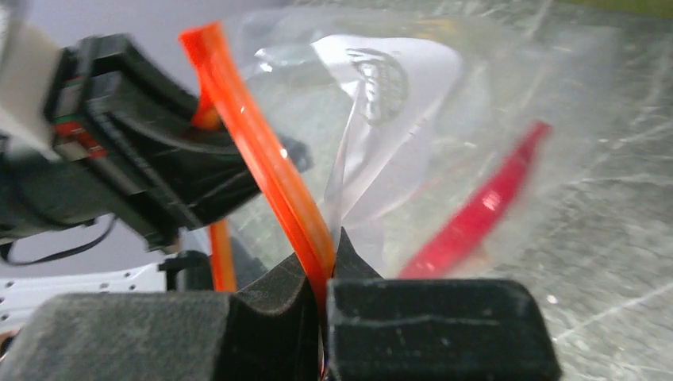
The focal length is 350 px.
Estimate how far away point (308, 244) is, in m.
0.087
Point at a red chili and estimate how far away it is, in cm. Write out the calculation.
Location: (444, 252)
Edge pixels: (471, 198), (497, 221)
Apparent size = √((497 − 471)² + (221 − 198)²) = 35 px
Actual size ≈ 3.4 cm
Depth = focal length × actual size / apparent size = 350 × 3.4 / 35 = 34.0 cm
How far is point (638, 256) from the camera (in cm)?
27.0
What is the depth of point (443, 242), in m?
0.368
